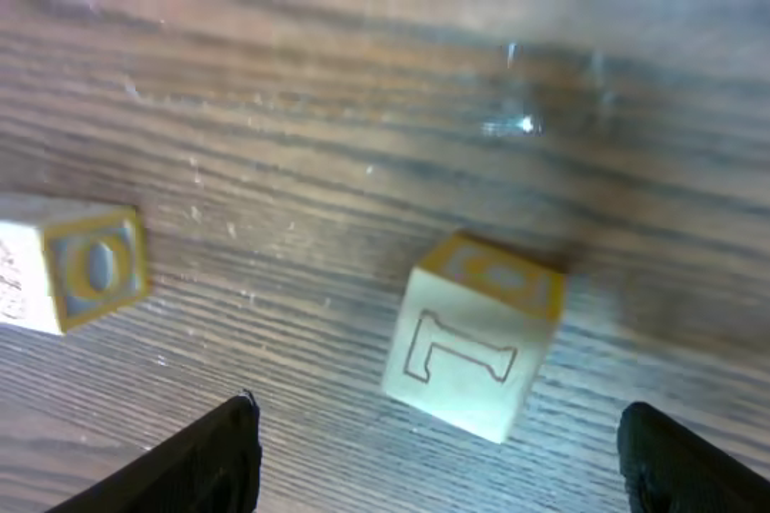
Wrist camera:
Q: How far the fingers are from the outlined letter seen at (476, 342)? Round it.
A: 2 centimetres.
